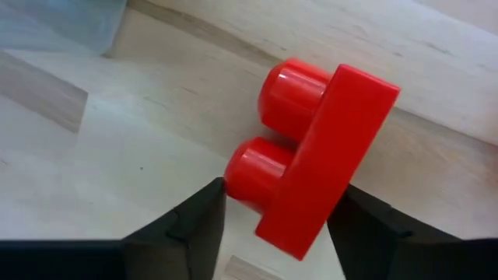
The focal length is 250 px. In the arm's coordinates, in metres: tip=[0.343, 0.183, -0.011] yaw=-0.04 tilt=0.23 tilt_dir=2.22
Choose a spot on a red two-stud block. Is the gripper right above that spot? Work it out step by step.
Red two-stud block: at (315, 156)
Spot straight below the gripper: (274, 186)
Error right in the picture ~ 0.014 m
Error up in the picture ~ 0.019 m
Picture right, in the arm's axes = (cos(yaw), sin(yaw)) = (cos(-0.04), sin(-0.04)) = (0.999, -0.040)
Picture up, in the arm's axes = (-sin(yaw), cos(yaw)) = (0.040, 0.999)
Move = error right * picture right + error up * picture up = 0.014 * (0.999, -0.040) + 0.019 * (0.040, 0.999) = (0.015, 0.018) m
New position = tip + move = (0.343, 0.183) + (0.015, 0.018) = (0.358, 0.201) m
Length of the move = sqrt(0.015**2 + 0.018**2) = 0.023 m
Lined up (within 0.02 m)? 0.023 >= 0.02, so no
